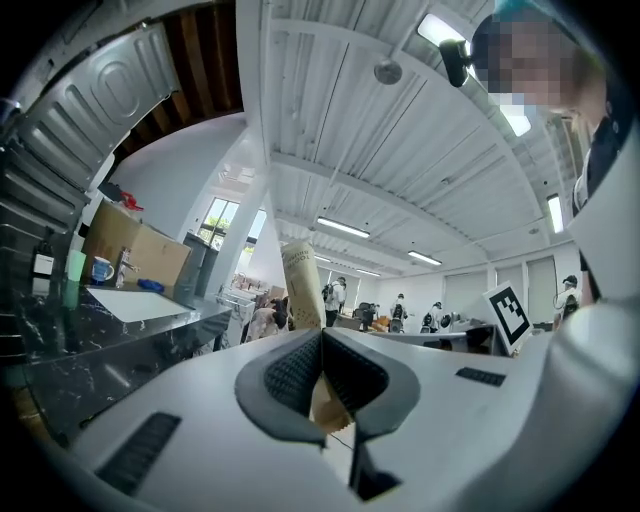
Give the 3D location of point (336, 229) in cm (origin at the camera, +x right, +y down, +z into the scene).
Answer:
(43.0, -66.9, 383.5)

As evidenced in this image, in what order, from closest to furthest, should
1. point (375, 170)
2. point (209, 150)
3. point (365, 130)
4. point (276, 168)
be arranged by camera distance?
point (209, 150) → point (365, 130) → point (375, 170) → point (276, 168)

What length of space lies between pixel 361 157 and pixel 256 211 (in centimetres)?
167.3

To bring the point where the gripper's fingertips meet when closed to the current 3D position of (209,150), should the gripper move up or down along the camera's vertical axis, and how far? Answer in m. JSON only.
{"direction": "up", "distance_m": 1.150}

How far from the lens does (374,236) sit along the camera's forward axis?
12.299 ft

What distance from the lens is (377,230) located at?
3443 mm

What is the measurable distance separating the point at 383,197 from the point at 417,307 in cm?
429.8

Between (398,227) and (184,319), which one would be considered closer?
(184,319)

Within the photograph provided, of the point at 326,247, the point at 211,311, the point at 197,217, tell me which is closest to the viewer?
the point at 211,311

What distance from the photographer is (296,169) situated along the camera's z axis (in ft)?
6.439

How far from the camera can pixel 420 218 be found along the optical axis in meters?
2.227

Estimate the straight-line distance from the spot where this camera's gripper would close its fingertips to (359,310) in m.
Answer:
3.864

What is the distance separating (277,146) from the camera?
184.1 centimetres

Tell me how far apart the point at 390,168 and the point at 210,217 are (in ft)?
24.635

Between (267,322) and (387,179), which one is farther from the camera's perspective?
(267,322)

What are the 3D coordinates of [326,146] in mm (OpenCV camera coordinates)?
(87, -1417, 1711)

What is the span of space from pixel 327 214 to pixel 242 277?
4111mm

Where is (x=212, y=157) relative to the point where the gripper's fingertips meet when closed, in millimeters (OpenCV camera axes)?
(-1084, -1038, 1058)

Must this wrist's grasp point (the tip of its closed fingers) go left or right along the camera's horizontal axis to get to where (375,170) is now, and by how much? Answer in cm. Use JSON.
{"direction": "right", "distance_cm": 77.3}

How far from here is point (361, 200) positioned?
2582 millimetres

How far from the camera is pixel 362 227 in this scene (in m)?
3.498

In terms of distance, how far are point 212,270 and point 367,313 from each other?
3413 mm

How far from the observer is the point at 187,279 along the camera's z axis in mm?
1307

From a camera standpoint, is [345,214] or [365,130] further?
[345,214]

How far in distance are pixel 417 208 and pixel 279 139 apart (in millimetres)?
2404

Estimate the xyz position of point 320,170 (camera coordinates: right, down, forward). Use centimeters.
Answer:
(1.0, -121.8, 199.4)

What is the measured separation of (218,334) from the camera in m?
0.704
